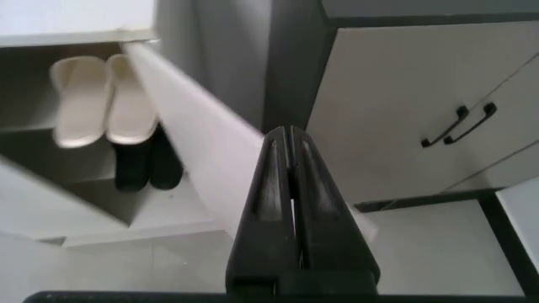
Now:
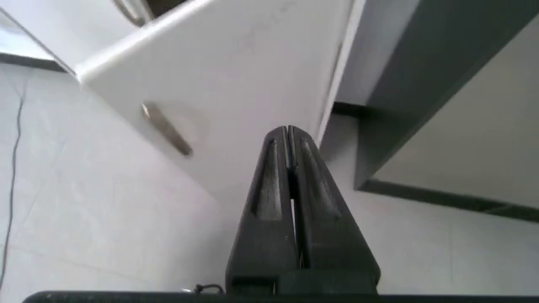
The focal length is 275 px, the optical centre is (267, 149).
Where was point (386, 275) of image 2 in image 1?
hidden
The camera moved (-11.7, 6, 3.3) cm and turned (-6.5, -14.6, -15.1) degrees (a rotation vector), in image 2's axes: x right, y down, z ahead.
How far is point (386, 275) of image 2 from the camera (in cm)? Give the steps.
Match in image 1: hidden, so can't triangulate
Depth ≈ 94.2 cm
